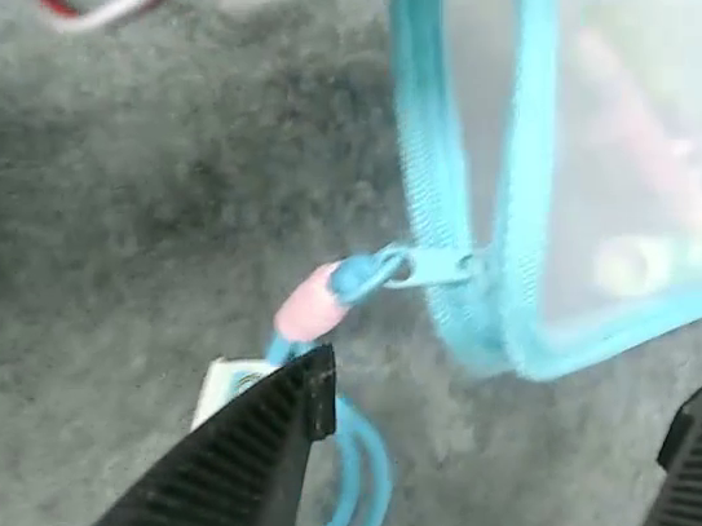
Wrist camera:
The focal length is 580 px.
Measured from the camera, the farther of the surface at (354, 5) and the surface at (69, 472) is the surface at (354, 5).
The surface at (190, 261) and the surface at (429, 158) differ in depth, and the closer of them is the surface at (429, 158).
The surface at (190, 261) lies at a distance from the surface at (69, 472) of about 73 mm.
Comparing how far the surface at (138, 180) and the surface at (564, 463) are from the camera, the farther is the surface at (564, 463).
The depth of the surface at (478, 495) is 219 mm.
The distance of the surface at (429, 158) from the surface at (354, 5) is about 102 mm.
The Euclidean distance from the surface at (564, 463) to the surface at (138, 180) measures 192 mm.
